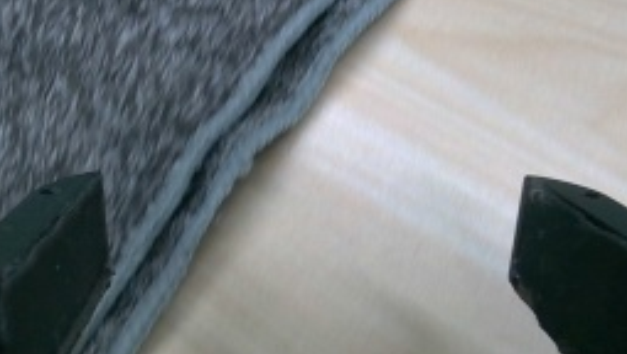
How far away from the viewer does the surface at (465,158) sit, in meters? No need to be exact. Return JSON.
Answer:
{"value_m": 0.15}
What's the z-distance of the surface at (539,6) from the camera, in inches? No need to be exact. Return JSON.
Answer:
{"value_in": 7}
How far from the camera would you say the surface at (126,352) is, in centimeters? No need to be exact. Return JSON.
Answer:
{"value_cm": 12}
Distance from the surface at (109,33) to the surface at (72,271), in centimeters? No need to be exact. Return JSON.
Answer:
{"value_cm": 10}
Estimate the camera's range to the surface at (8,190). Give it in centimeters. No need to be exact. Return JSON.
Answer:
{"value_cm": 12}
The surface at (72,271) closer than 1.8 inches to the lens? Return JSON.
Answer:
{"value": false}
